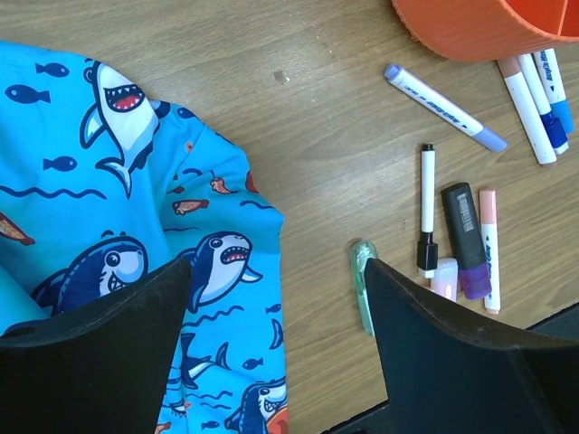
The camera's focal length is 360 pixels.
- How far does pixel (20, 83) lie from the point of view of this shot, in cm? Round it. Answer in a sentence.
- Its depth is about 18 cm.
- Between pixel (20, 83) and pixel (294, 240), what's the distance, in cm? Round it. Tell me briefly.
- About 19 cm.
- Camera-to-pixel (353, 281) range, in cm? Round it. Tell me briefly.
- About 30 cm.
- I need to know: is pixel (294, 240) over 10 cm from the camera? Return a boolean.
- true
